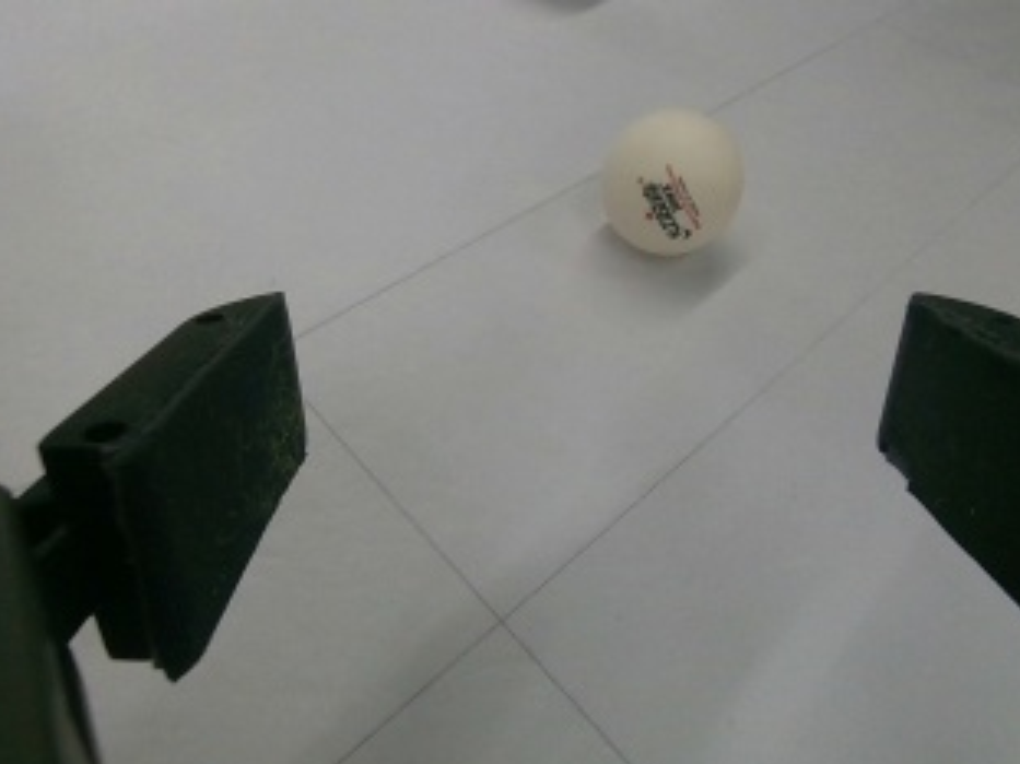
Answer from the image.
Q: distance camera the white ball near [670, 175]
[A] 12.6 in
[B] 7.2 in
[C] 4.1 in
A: B
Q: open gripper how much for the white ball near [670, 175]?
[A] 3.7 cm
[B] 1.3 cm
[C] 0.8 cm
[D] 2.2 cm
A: A
